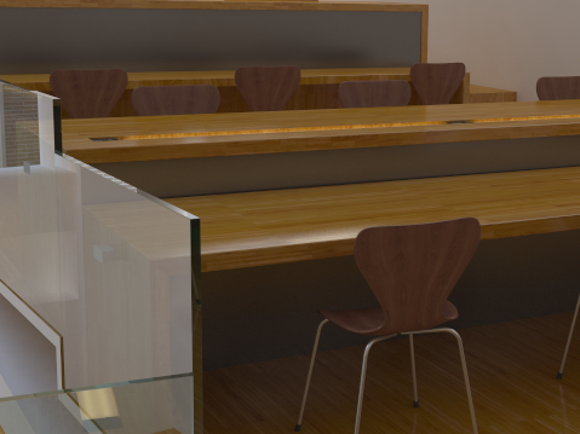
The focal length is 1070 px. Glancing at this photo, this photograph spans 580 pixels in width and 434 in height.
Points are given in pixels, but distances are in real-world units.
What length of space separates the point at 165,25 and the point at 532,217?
3.61 meters

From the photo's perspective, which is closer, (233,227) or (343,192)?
(233,227)

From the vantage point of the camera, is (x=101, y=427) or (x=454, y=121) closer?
(x=101, y=427)

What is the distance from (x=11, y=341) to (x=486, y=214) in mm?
2121

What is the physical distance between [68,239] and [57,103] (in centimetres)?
43

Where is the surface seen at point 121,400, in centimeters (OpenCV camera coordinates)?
(-38, 42, 254)

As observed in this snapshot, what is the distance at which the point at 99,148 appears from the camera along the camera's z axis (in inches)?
138

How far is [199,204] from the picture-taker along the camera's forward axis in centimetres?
351

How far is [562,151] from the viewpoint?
425cm

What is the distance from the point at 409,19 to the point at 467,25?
3.65 feet

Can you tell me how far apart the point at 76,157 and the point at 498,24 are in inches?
190

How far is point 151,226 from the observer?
274 cm

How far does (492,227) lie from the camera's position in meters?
3.23

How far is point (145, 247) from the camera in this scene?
2.79 meters

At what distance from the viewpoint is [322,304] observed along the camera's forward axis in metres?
3.88

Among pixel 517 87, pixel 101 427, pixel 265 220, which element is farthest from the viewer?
pixel 517 87

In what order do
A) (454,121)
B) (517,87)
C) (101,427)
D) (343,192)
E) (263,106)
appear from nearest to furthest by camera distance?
(101,427) → (343,192) → (454,121) → (263,106) → (517,87)

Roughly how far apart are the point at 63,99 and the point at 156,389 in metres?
3.28

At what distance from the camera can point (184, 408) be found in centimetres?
259

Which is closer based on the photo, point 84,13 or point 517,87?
point 84,13

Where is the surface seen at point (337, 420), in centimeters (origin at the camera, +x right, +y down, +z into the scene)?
(15, 62, 331)

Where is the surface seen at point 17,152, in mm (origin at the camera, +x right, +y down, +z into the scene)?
(-933, -224, 3849)

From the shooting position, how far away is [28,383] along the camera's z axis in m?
4.18
